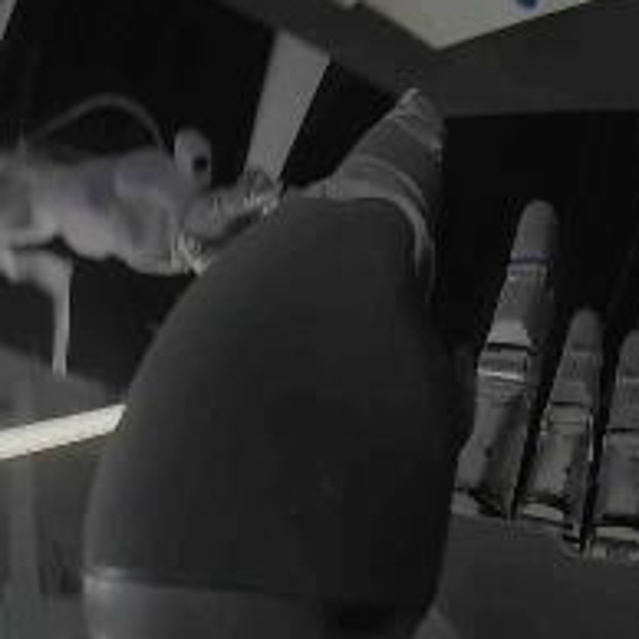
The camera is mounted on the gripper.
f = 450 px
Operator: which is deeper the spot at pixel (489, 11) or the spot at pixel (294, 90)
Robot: The spot at pixel (294, 90)
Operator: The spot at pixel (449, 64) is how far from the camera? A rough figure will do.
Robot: 0.52 m
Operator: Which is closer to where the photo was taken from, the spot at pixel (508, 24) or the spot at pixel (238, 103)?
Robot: The spot at pixel (508, 24)
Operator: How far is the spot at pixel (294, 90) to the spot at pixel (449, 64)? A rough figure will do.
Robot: 1.08 m
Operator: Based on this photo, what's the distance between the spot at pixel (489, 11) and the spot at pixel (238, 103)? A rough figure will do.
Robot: 1.32 m
